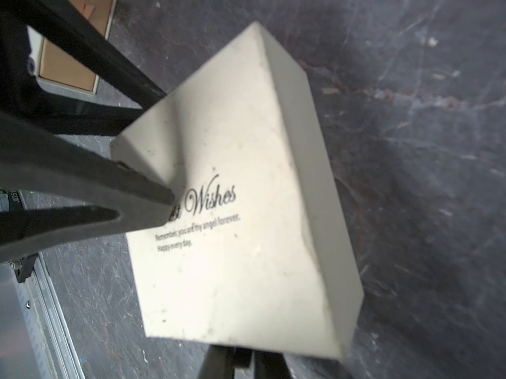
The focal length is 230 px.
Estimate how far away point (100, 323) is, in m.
0.199
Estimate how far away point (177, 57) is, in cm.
12.5
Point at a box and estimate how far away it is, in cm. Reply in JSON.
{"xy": [246, 274], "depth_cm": 6.6}
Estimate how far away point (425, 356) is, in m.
0.072
